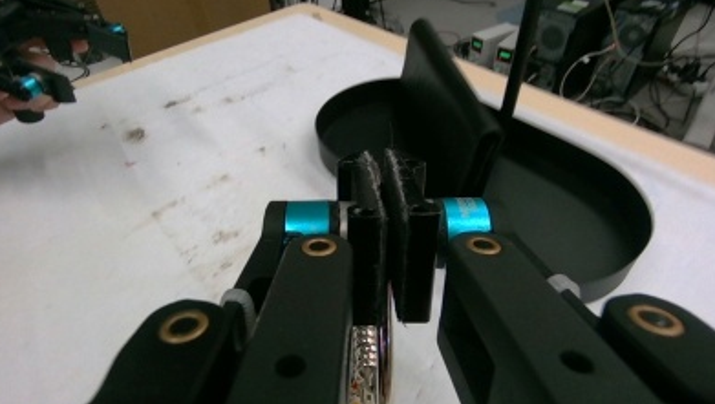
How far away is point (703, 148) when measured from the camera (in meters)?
1.271

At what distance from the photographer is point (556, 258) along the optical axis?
0.287 meters

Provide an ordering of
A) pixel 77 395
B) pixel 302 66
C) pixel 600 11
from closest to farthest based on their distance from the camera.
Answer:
1. pixel 77 395
2. pixel 302 66
3. pixel 600 11

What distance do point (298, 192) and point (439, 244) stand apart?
0.906 ft

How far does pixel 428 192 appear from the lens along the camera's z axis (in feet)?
1.113

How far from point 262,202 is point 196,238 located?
0.063 metres

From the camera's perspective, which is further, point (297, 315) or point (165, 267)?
point (165, 267)

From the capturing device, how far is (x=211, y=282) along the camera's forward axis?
0.289 metres

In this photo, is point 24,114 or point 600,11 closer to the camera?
point 24,114

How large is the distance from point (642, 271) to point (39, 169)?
551mm

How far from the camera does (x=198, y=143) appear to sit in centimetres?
41.9

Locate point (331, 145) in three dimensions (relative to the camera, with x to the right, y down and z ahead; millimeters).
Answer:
(-26, -57, 400)

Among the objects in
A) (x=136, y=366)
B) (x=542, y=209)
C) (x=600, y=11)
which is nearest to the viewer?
(x=136, y=366)

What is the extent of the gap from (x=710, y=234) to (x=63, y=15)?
1.787 ft

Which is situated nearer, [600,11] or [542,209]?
[542,209]

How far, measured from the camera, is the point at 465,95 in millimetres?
277

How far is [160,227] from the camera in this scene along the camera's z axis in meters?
0.333

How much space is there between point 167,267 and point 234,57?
0.374 meters

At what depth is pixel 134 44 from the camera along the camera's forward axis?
1.725 meters

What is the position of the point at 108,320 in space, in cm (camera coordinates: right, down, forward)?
(-17.4, 8.3, 27.1)

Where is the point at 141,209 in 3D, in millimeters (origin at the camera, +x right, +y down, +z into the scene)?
(-194, 7, 350)

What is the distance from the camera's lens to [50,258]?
1.032ft

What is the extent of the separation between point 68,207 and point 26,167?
10.7 centimetres
